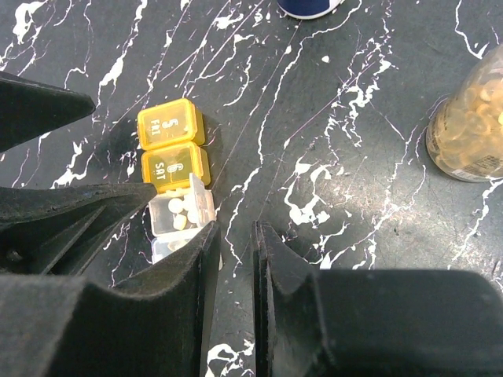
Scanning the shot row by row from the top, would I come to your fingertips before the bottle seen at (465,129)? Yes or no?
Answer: No.
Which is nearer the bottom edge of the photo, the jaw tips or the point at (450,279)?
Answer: The point at (450,279).
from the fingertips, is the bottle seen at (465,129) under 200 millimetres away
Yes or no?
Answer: Yes.
